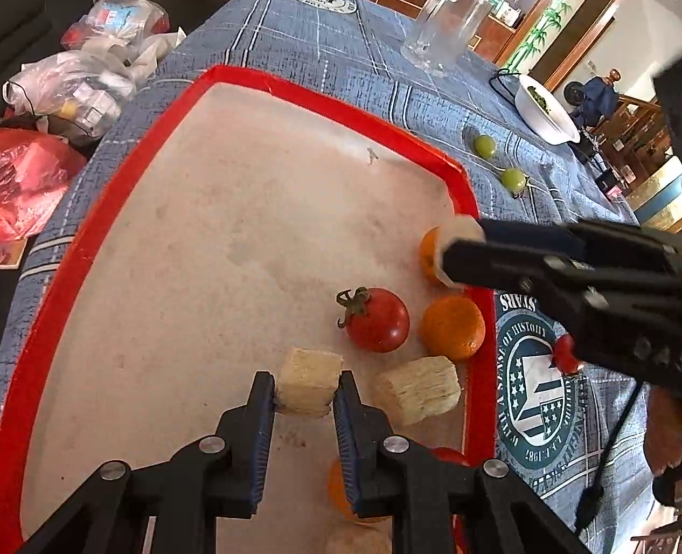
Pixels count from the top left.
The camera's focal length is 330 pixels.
Depth to the pale chunk at (306, 387), please. In centimeters, please. Tell me briefly.
10.6 centimeters from the camera.
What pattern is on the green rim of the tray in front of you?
The tray's rim is red rather than green, and it looks plain.
Depth-wise, which is further back, the red tomato at (376, 320) or the red-rimmed tray at (67, 288)? Answer in a sentence.
The red tomato is further.
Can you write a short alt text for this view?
A black gripper holds a pale chunk over a tray with small fruits, on a table with a blue patterned cloth.
Is the point at (524, 291) farther from the camera than the cherry tomato at (565, 355)?
nope
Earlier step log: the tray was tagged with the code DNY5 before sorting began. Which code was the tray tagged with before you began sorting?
DNY5
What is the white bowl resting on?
The table with the blue cloth
